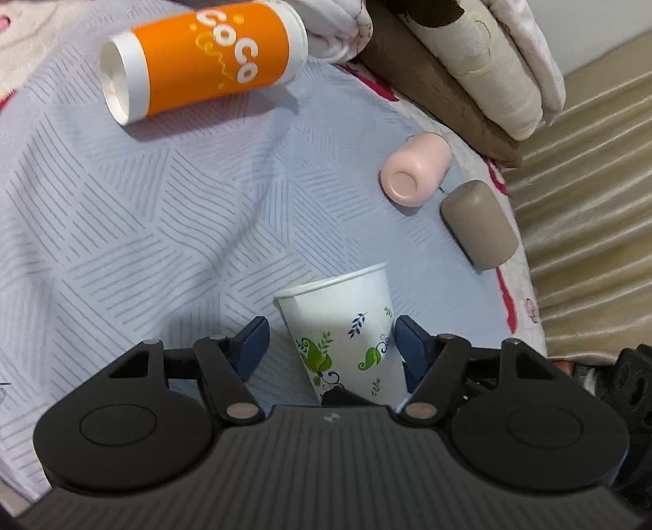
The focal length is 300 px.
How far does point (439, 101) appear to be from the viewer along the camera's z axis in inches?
20.85

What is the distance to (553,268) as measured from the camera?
83.8cm

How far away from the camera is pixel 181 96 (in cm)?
15.2

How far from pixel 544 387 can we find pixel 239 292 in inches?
6.11

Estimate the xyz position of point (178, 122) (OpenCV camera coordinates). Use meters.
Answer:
(-0.106, -0.090, 0.179)

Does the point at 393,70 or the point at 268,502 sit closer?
the point at 268,502

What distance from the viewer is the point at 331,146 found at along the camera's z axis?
0.915ft

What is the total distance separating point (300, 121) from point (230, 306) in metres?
0.182

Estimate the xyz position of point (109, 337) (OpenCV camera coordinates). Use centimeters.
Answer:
(-10.6, 4.1, 11.4)

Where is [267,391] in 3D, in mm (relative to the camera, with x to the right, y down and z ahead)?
(-36, 80, 158)

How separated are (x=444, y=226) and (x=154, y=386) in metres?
0.378

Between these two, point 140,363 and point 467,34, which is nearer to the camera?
point 140,363

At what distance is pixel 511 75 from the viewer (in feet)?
1.512

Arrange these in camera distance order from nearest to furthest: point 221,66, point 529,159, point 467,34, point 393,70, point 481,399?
point 481,399, point 221,66, point 467,34, point 393,70, point 529,159

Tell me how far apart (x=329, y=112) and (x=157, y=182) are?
0.204 m

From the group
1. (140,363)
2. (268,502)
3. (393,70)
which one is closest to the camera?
(268,502)

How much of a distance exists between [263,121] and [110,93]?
124 millimetres

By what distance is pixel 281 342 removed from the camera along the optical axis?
0.578ft

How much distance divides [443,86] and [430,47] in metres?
0.095

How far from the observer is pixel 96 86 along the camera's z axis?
0.140 m

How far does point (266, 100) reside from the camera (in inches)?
9.35

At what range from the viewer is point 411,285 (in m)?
0.284
